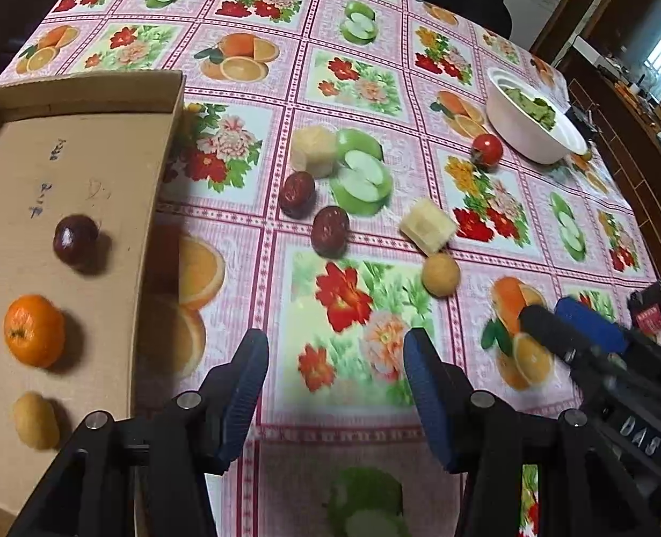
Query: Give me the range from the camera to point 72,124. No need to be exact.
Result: About 7 inches
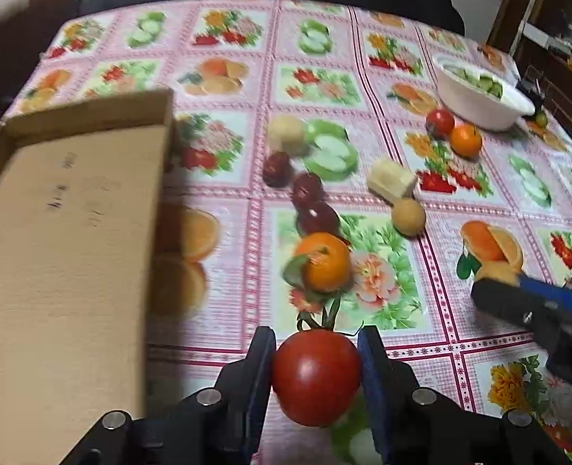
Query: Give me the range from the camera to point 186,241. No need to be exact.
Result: About 8 inches
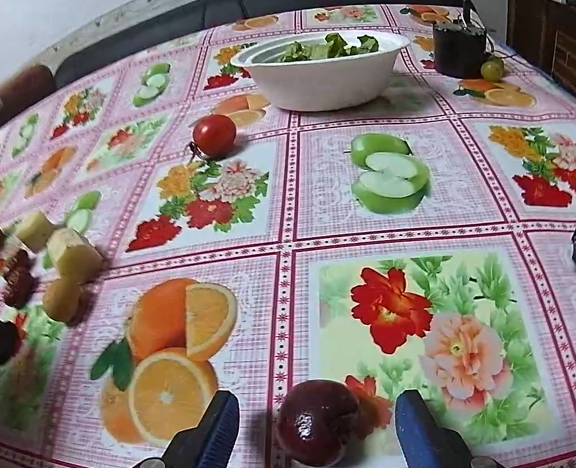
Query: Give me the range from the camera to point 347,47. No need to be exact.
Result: About 12 inches
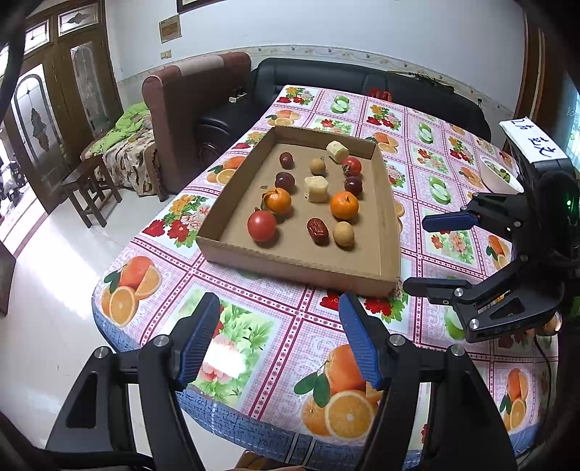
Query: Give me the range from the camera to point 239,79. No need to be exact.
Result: About 56 inches
